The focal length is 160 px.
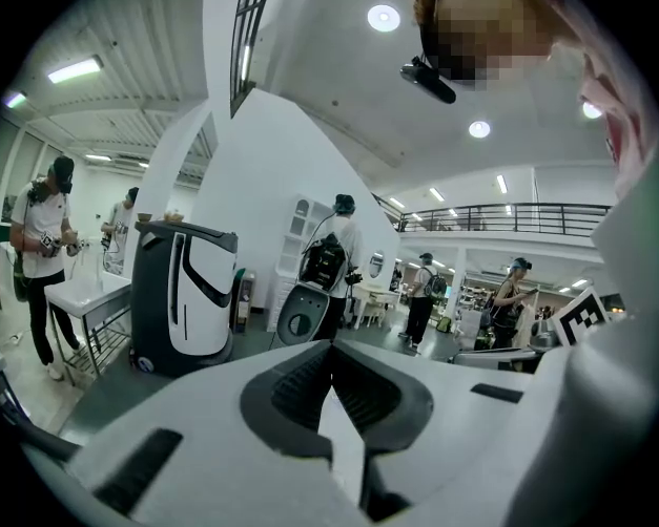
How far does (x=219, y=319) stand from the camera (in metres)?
0.89

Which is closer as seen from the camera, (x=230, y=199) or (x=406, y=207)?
(x=230, y=199)

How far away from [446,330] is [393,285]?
1.92 m

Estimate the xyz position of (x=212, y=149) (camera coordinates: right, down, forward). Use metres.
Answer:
(-1.771, -1.740, 1.752)

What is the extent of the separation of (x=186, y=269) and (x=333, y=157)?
2739 mm

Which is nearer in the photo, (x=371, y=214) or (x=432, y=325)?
(x=371, y=214)

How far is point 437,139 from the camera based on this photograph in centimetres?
380.2

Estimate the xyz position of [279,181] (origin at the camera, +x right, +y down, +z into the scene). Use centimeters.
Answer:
(-74.0, -121.6, 210.8)

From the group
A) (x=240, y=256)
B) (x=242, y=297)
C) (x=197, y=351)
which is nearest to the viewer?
(x=197, y=351)

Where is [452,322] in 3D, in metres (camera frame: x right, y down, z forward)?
(3.319, 1.608, 3.502)

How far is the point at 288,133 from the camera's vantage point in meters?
2.06

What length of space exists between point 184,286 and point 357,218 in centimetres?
268.8

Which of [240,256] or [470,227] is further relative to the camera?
[470,227]

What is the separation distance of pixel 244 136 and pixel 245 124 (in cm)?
24.5

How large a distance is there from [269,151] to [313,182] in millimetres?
829

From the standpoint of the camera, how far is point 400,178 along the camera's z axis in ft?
20.48

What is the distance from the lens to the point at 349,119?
4.22m

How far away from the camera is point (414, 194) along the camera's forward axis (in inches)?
263.04

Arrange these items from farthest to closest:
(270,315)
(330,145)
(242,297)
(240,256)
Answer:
1. (330,145)
2. (240,256)
3. (270,315)
4. (242,297)

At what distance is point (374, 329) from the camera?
287.9 cm

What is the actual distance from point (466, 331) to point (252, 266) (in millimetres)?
3226

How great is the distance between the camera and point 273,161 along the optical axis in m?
2.03

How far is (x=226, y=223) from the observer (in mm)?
1863
